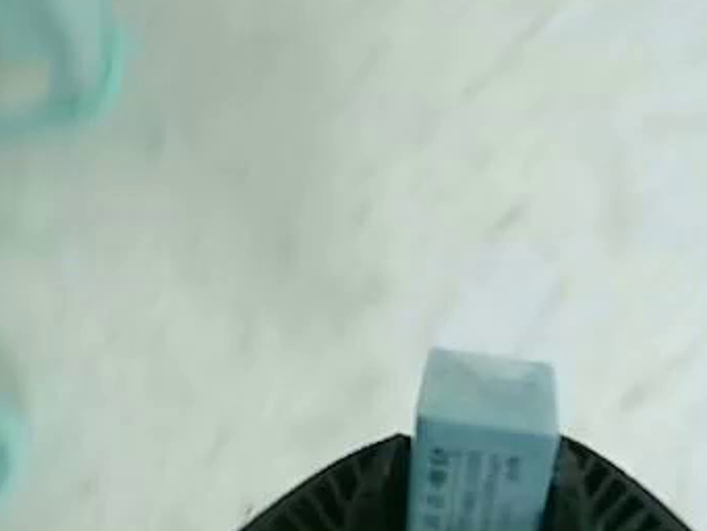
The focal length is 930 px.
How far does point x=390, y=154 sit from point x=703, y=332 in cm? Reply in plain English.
Roughly 9.5 centimetres in a straight line.
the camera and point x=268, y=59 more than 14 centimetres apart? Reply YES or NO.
YES
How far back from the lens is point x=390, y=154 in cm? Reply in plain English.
22.3 centimetres, roughly.
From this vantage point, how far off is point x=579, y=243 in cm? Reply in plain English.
I'd say 23.0 centimetres.
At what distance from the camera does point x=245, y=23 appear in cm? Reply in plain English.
I'd estimate 21.7 centimetres.
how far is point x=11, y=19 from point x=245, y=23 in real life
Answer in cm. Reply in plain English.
4.8 centimetres or so.
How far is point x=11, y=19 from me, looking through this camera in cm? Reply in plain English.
Point x=11, y=19 sits about 21.6 centimetres away.
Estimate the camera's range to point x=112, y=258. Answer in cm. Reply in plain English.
The camera is 21.8 centimetres from point x=112, y=258.
